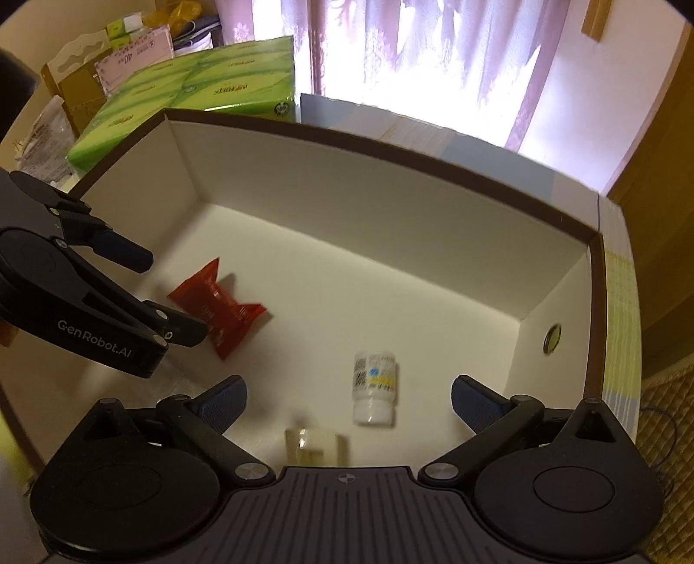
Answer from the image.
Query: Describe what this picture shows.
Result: Black robotic grippers are positioned around an open white-walled box with a few small items inside, near a bright window.
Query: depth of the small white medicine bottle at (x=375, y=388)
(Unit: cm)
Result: 19.7 centimeters
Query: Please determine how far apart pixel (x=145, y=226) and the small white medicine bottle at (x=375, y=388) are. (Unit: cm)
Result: 25.0 centimeters
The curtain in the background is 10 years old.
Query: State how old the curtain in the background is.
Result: 10 years old
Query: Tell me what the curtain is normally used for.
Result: It is used to block light and give privacy at a window.
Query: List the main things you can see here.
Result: There is a red packet, a small white bottle, a cream-coloured object, some green packs and black gripper parts.
